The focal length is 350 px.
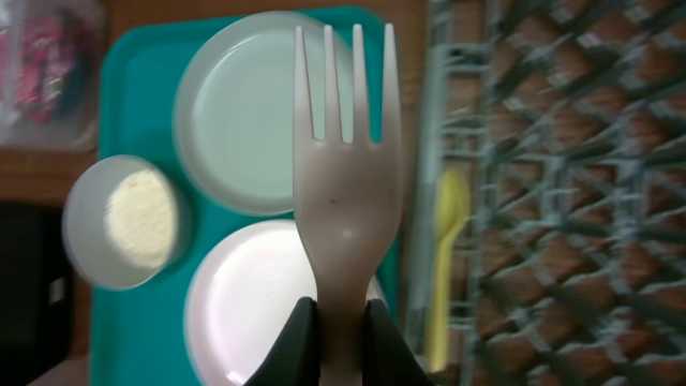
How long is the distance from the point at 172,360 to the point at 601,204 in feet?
1.36

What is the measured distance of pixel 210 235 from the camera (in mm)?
345

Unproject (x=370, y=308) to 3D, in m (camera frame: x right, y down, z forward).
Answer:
(0.007, 0.028, 0.084)

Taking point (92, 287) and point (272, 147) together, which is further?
point (92, 287)

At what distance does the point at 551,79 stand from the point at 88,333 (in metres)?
0.52

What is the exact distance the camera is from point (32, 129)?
0.36 metres

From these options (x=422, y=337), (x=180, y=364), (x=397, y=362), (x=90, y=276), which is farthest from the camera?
(x=180, y=364)

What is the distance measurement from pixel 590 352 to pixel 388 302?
0.16 metres

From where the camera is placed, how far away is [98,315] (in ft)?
1.16

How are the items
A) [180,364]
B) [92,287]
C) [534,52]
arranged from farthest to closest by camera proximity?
[92,287]
[180,364]
[534,52]

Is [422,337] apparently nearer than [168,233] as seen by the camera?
Yes

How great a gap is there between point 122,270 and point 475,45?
386 mm

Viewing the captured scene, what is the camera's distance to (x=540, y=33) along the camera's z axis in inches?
11.11

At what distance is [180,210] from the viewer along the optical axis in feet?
1.03

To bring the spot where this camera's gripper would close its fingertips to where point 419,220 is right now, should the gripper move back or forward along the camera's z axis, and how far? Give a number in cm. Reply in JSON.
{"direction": "forward", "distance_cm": 16.0}

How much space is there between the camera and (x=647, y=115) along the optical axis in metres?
0.27

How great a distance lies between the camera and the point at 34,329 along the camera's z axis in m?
0.34

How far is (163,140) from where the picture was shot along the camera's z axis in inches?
14.15

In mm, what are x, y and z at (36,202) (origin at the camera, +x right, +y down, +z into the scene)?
(-345, 13, 392)

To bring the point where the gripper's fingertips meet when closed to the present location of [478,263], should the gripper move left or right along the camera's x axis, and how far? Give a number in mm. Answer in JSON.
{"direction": "right", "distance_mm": 115}

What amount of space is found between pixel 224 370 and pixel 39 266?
0.21 metres

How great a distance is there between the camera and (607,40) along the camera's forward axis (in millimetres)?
272

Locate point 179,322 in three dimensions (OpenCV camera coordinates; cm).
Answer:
(-16.2, 13.2, 34.9)

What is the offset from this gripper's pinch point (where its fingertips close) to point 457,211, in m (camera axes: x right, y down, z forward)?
(0.094, -0.018, 0.183)

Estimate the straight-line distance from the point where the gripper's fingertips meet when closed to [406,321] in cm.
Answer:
21.8

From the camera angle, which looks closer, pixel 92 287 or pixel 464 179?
pixel 464 179

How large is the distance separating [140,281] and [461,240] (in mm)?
290
